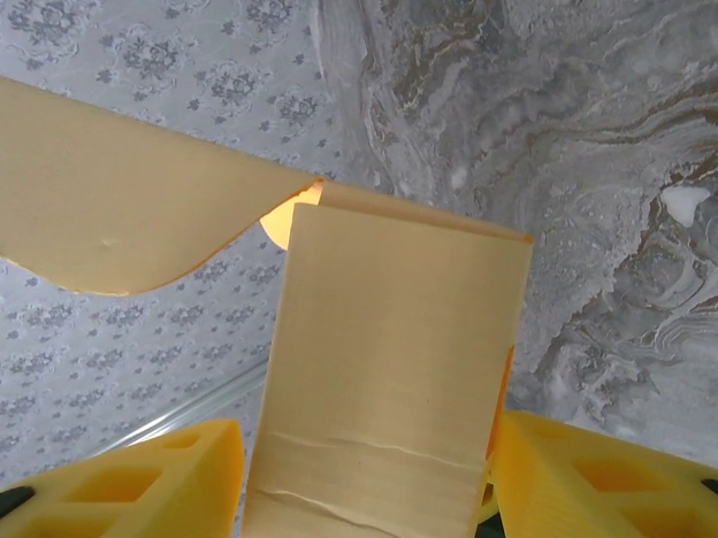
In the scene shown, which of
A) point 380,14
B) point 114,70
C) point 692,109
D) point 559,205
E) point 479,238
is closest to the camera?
point 479,238

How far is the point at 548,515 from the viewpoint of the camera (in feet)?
0.219

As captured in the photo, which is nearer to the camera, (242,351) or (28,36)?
(28,36)

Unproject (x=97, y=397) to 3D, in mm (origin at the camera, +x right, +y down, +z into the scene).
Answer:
(-407, 199, 694)

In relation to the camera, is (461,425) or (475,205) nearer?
(461,425)

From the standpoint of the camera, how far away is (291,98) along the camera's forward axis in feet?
1.759

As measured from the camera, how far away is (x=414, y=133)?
38.6 centimetres

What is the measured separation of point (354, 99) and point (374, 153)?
60 mm

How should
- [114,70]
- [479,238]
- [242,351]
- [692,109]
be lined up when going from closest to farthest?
[479,238]
[692,109]
[114,70]
[242,351]

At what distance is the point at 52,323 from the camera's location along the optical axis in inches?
22.54

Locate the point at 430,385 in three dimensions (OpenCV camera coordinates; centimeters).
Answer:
(1.1, 1.8, 7.0)

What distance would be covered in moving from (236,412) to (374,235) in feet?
2.649

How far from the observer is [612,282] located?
25.9cm

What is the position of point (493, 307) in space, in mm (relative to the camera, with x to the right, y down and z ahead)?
(20, 6, 68)

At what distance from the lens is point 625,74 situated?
190mm

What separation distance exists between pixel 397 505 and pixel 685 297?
213mm

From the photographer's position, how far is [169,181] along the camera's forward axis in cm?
7.6

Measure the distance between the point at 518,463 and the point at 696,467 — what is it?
0.026 metres

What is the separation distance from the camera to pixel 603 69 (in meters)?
0.198

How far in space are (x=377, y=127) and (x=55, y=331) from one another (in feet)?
1.613

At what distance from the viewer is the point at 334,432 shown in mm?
71

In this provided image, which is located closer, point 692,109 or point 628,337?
point 692,109

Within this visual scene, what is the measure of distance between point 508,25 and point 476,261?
0.218 metres
